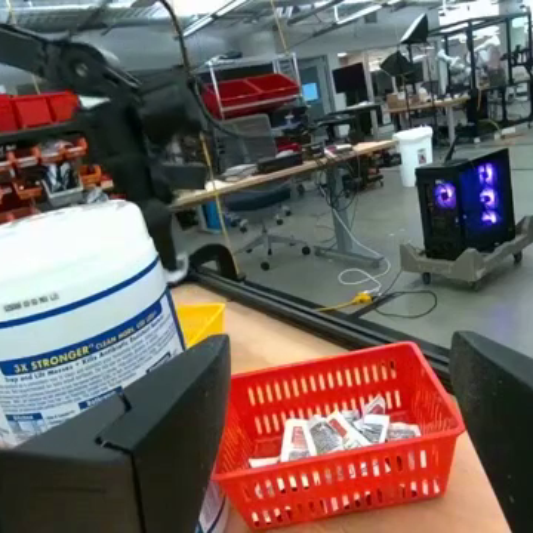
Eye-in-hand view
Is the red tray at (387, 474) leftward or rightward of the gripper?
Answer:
right
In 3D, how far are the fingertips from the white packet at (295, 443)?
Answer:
244 millimeters
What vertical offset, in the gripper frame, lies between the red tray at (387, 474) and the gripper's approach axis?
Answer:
156 millimeters down
